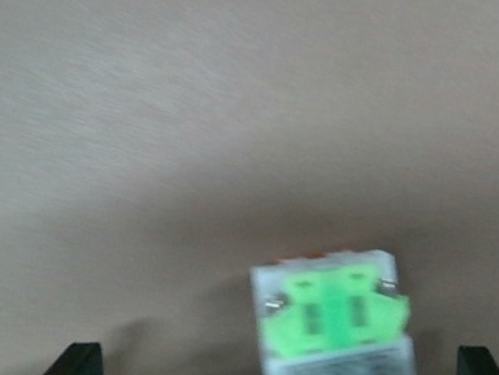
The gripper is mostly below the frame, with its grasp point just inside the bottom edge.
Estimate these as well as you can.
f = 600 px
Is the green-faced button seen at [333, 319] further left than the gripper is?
No.
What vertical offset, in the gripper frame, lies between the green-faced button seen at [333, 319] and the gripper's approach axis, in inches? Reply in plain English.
The up/down offset of the green-faced button seen at [333, 319] from the tool axis, in the end effector's frame, is 0.5 in up.
